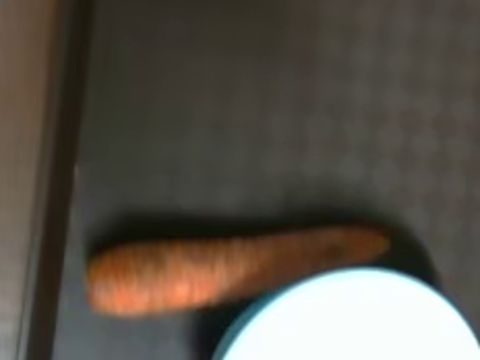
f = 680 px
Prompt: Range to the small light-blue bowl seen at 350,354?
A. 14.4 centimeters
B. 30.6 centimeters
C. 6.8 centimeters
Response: B.

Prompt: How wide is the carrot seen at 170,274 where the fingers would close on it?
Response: 2.3 centimeters.

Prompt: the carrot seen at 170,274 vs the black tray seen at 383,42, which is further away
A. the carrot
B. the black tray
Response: B.

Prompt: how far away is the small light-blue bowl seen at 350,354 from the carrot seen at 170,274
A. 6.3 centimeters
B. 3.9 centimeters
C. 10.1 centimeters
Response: C.

